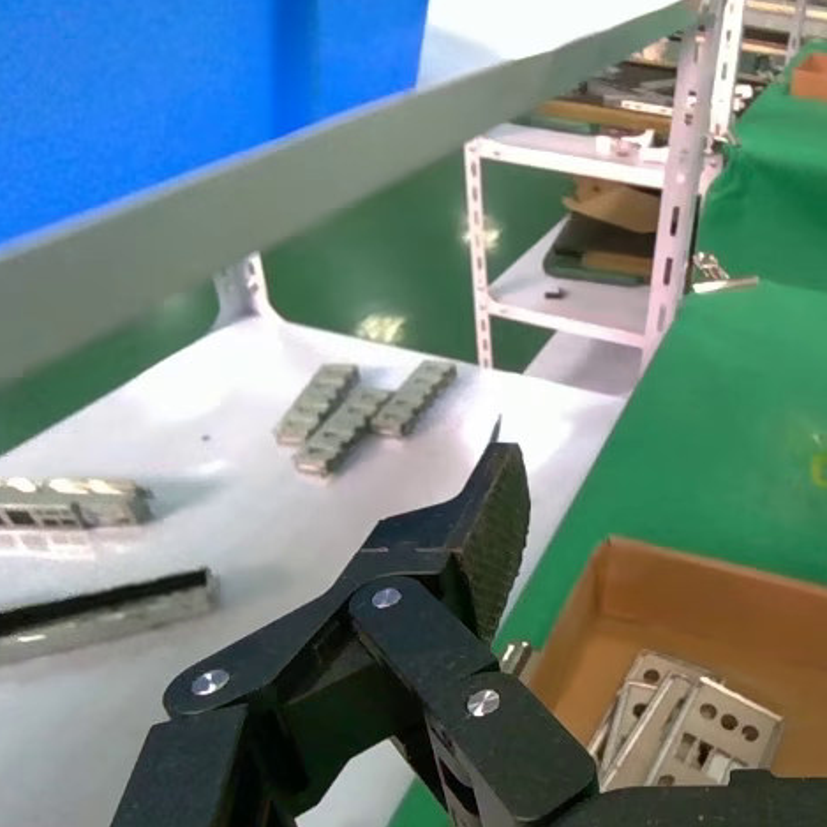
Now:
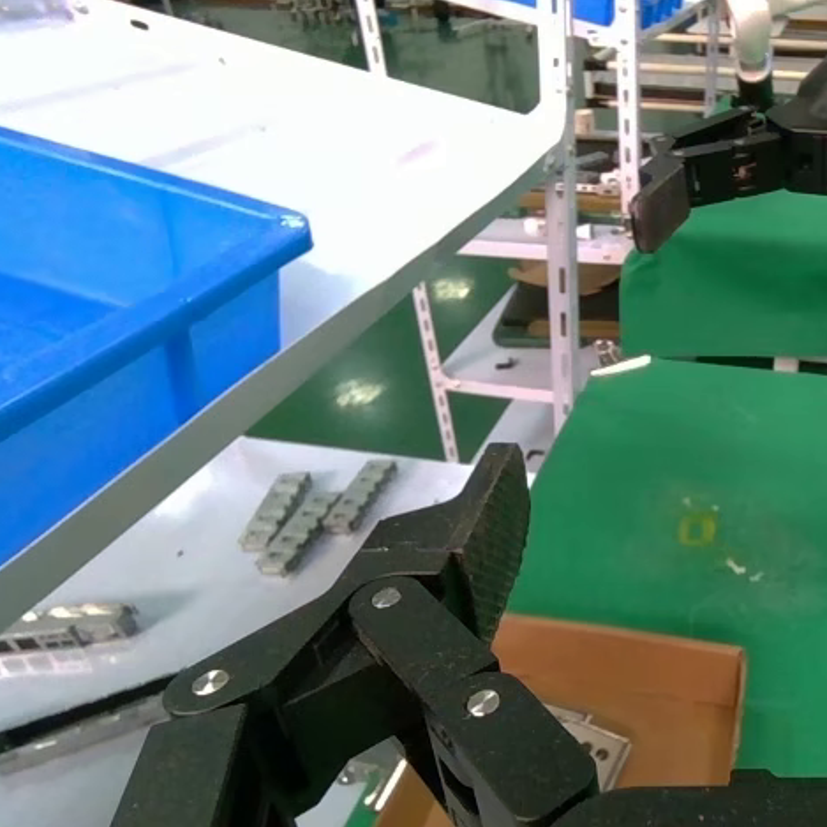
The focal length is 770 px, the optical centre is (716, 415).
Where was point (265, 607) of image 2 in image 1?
[301, 509]
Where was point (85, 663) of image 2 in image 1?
[87, 549]
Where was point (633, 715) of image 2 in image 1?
[777, 685]
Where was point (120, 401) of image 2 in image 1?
[195, 43]
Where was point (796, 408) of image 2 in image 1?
out of view
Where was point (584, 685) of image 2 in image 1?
[712, 640]
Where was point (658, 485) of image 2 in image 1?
[781, 415]
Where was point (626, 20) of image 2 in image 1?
out of view
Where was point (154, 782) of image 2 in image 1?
on the gripper
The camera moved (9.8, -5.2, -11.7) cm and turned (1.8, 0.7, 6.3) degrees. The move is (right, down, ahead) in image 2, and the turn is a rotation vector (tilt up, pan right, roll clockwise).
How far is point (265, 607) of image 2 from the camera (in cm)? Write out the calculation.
Same point in image 1: (301, 509)
Lens distortion: small
Without the rotation = (301, 509) rotated by (-1.8, -0.7, -6.3) degrees = (301, 580)
Disparity in x = 301 - 265 = 36 px
Pixels from centre = 301 - 716 = -415 px
Depth = (focal length × move right - pixels from centre × move ahead) / disparity = (770 × 9.8 - (-415) × (-11.7)) / 36 = (7546 - 4855.5) / 36 = 2690.5 / 36 = 74.7 cm
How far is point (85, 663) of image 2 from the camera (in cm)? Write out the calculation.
Same point in image 1: (87, 549)
Lens distortion: too large to triangulate
Depth by eye ≈ 66.7 cm
